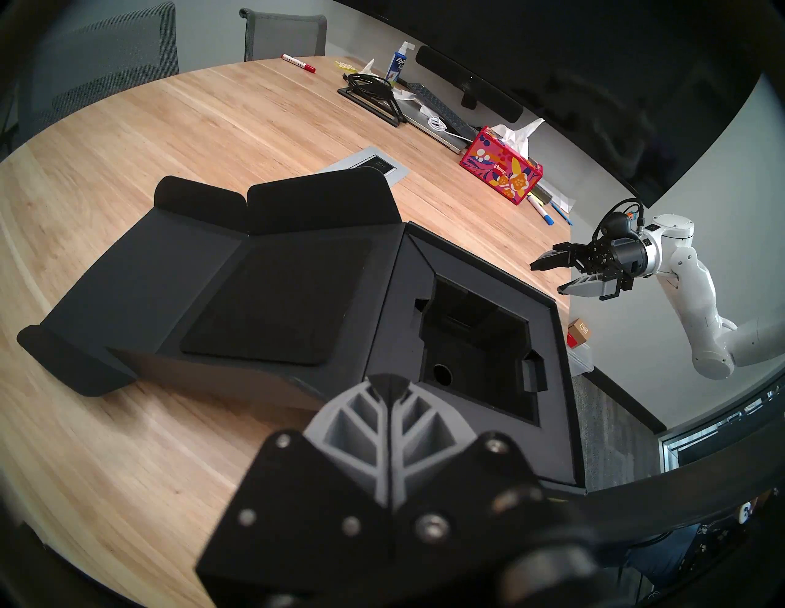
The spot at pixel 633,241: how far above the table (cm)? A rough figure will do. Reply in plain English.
Its height is 23 cm.

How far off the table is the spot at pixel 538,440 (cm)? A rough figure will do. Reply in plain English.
It's 15 cm up.

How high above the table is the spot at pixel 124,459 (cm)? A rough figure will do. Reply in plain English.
Its height is 0 cm.

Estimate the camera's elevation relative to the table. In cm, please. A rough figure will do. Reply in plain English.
The camera is at 33 cm.

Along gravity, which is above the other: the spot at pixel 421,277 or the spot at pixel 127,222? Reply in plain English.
The spot at pixel 421,277 is higher.

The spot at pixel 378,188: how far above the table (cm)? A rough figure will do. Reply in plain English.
It's 18 cm up.

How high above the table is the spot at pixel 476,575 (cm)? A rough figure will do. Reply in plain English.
Its height is 28 cm.

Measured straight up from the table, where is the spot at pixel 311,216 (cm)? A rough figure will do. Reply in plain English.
Its height is 11 cm.

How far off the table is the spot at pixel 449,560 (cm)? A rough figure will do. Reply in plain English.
Its height is 28 cm.

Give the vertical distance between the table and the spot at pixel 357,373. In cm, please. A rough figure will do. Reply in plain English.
Its height is 15 cm.

